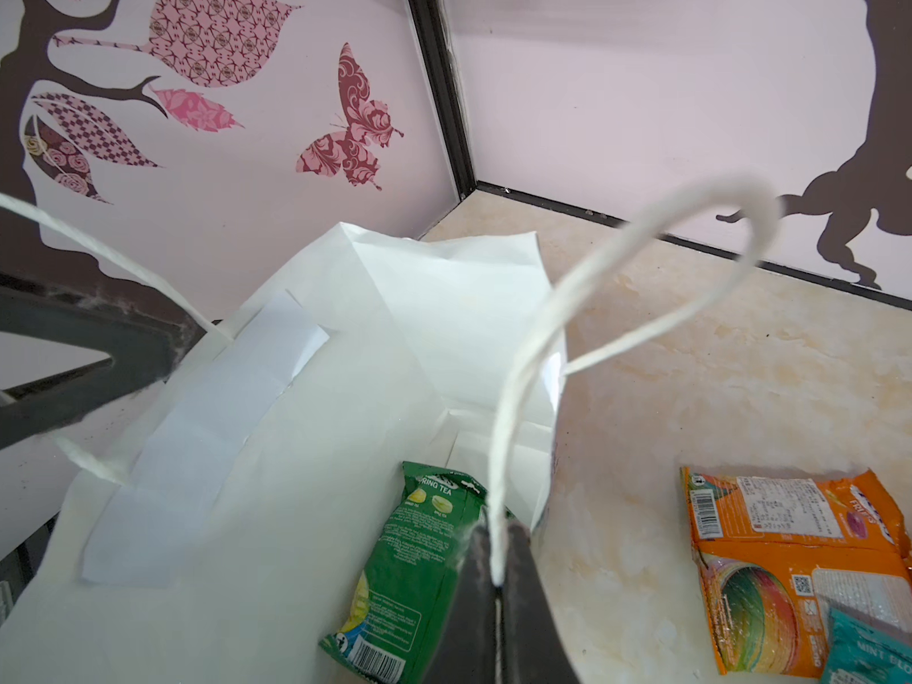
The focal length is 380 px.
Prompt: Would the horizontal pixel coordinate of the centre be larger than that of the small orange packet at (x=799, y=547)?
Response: no

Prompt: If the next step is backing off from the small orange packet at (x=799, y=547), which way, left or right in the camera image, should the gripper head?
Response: left

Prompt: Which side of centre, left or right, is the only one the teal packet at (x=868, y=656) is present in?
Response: right

